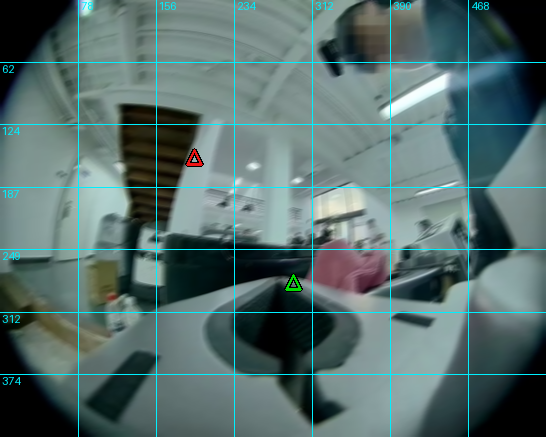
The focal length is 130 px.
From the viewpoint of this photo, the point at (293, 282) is 0.3 ft away.
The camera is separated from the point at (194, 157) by 3.7 ft.
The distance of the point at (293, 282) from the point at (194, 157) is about 4.9 ft.
